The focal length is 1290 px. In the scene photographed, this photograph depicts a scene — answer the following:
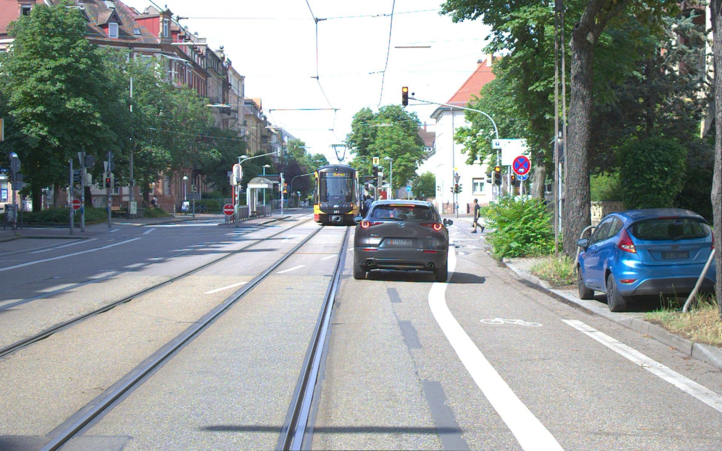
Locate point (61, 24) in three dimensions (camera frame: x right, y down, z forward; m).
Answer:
(-17.80, -11.74, 77.33)

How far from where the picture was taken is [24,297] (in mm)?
19721

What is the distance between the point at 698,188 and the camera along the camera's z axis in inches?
1690

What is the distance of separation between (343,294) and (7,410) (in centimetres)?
1206

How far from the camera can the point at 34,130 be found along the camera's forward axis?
7650cm

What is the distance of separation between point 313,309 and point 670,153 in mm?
21762

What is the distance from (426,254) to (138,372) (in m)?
12.6

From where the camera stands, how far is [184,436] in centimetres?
823

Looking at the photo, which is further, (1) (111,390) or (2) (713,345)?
(2) (713,345)

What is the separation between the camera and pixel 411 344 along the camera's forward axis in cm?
1354

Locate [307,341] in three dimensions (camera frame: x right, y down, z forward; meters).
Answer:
(-0.54, 1.28, 13.81)

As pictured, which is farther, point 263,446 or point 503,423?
point 503,423

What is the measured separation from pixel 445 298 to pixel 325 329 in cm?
514

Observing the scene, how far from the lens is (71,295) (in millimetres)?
20109

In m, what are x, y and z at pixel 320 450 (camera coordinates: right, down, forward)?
(-0.23, 1.38, 7.82)

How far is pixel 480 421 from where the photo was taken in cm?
894

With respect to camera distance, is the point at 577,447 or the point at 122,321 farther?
the point at 122,321

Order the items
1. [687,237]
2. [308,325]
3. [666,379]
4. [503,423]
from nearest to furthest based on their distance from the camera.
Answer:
1. [503,423]
2. [666,379]
3. [308,325]
4. [687,237]

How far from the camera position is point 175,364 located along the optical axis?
1180 centimetres

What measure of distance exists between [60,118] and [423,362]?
67962mm

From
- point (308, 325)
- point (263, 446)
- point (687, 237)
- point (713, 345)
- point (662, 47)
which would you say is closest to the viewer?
point (263, 446)

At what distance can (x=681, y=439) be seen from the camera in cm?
874

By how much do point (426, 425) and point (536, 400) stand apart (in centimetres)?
172
